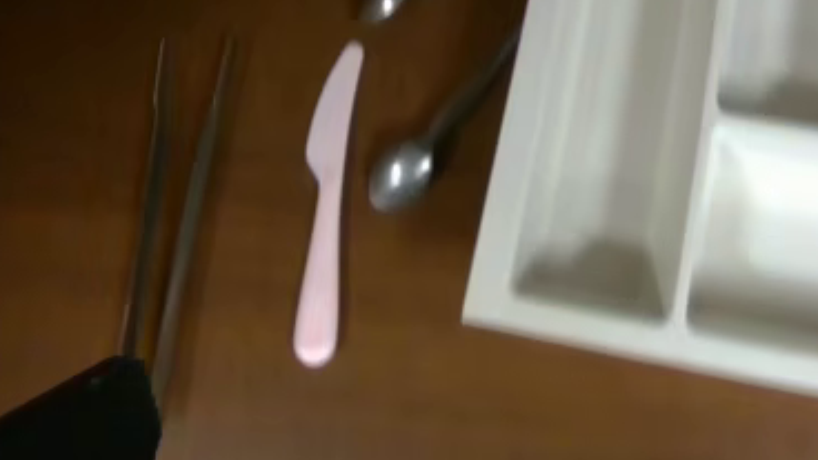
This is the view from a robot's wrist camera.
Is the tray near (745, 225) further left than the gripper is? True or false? false
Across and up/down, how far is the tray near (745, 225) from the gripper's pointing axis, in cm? right 12.4 / down 13.1
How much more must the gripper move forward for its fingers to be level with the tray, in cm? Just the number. 24.1
